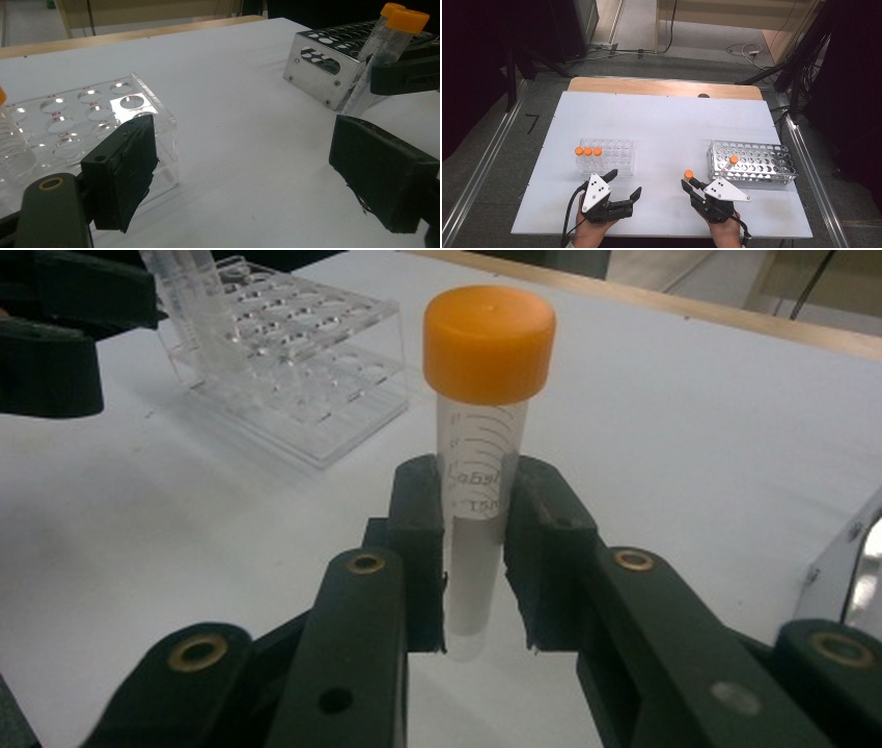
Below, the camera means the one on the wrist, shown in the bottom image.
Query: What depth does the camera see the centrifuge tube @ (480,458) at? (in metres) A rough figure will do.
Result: 0.07 m
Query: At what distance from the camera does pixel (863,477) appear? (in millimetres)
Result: 249 mm
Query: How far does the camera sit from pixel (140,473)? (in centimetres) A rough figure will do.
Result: 27 cm
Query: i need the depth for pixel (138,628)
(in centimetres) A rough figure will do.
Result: 20 cm
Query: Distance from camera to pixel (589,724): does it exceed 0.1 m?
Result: yes
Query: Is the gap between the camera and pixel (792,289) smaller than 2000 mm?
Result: yes
